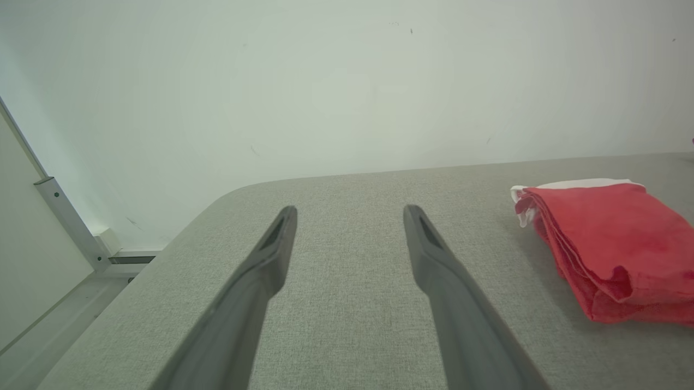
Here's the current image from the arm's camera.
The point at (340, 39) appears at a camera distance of 23 inches.
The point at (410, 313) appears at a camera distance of 9 inches.
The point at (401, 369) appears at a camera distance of 8 inches.
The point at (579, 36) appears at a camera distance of 21 inches.
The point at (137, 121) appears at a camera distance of 28 inches.
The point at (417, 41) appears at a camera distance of 22 inches.
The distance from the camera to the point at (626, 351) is 7 inches.
